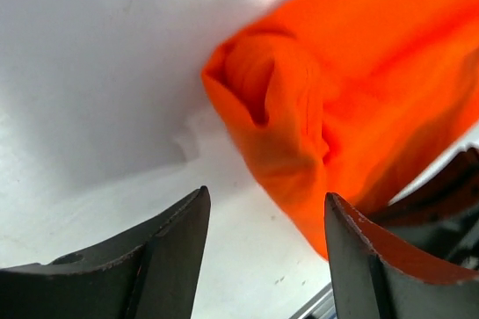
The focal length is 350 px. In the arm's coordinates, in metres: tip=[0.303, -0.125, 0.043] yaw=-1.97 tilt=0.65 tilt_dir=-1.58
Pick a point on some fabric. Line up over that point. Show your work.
Fabric: pixel (343, 91)
Where the gripper would land: (227, 156)
Offset right in the picture ≈ 0.069 m
Offset up in the picture ≈ 0.019 m
Picture right, in the arm's axes = (cos(yaw), sin(yaw)) = (cos(-1.97), sin(-1.97)) = (-0.389, -0.921)
Picture up, in the arm's axes = (-sin(yaw), cos(yaw)) = (0.921, -0.389)
Move = offset right × picture right + offset up × picture up = 0.069 × (-0.389, -0.921) + 0.019 × (0.921, -0.389) = (-0.009, -0.071) m
New position = tip + move = (0.303, -0.125) + (-0.009, -0.071) = (0.294, -0.196) m
Length of the move = √((-0.009)² + (-0.071)²) = 0.072 m
Lined up before moving (within 0.02 m)? 0.072 ≥ 0.02, so no
